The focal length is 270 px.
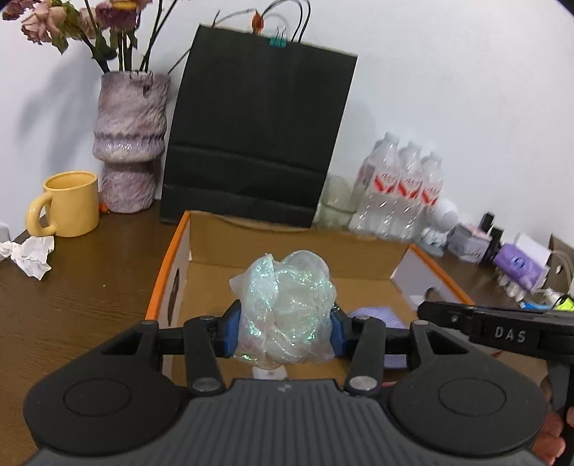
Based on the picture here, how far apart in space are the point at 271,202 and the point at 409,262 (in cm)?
24.0

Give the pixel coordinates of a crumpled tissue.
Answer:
[30,252]

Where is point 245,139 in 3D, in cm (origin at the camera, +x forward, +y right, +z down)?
(38.2, -6.1, -15.2)

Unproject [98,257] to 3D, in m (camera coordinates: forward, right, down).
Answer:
(0.292, -0.248, 0.022)

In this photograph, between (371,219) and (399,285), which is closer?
(399,285)

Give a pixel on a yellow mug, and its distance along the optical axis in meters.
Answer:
(69, 204), 0.284 meters

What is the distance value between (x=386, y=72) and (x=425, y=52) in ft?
0.400

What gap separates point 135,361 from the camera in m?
0.062

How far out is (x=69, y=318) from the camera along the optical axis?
0.197 meters

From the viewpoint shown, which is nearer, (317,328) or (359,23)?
(317,328)

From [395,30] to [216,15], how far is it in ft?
1.186

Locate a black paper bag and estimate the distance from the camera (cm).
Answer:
(258, 136), 38.2 cm

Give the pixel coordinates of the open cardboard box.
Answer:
(287,247)

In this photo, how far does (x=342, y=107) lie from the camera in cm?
36.5

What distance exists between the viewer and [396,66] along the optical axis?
438 mm

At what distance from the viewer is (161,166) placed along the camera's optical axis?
0.454 metres

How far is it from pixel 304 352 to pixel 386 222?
50.5cm

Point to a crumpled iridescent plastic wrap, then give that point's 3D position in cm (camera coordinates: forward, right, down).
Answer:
(285,304), at (13.1, 0.0, 3.2)

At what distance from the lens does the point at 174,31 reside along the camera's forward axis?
0.357m

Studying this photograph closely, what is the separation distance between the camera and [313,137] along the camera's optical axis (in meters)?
0.387

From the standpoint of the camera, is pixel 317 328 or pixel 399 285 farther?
pixel 399 285

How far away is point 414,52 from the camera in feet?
1.385
